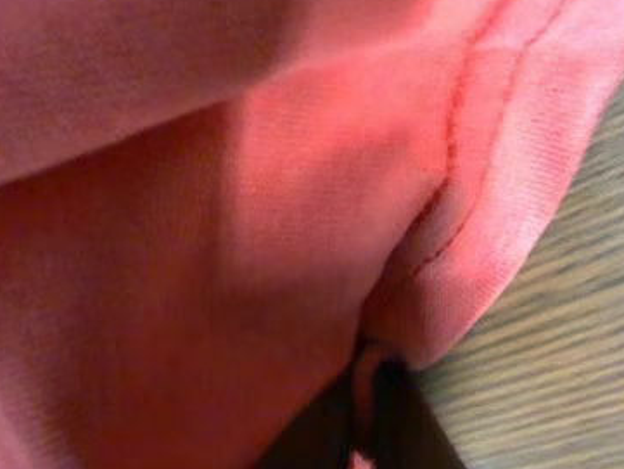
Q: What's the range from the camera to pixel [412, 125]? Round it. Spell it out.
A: Seven centimetres.
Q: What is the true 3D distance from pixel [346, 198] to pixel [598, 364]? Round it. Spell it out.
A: Five centimetres.
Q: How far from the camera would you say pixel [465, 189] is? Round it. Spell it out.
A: Eight centimetres.
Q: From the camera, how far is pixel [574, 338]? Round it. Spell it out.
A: Eight centimetres.
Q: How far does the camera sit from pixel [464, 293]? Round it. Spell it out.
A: Eight centimetres.
